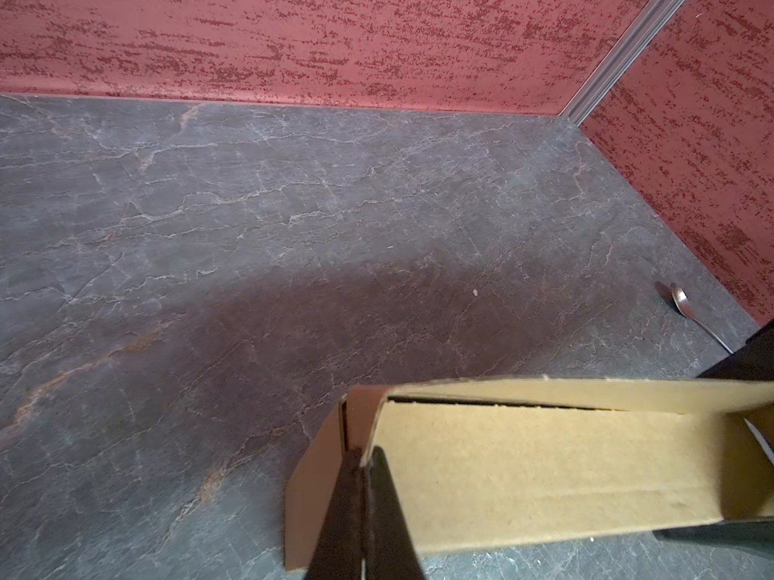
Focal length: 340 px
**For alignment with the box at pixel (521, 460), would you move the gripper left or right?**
right

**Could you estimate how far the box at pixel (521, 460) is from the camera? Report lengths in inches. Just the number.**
4.8

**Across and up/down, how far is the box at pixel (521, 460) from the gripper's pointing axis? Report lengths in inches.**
2.2 right, then 0.9 down

